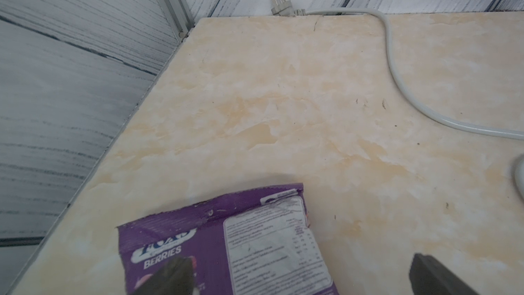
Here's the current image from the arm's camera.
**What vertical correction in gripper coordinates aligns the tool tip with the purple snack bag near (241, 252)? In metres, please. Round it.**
0.04 metres down

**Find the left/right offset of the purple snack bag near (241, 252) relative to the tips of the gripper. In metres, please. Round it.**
0.03 metres to the left

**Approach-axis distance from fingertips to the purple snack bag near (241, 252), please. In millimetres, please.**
31 millimetres

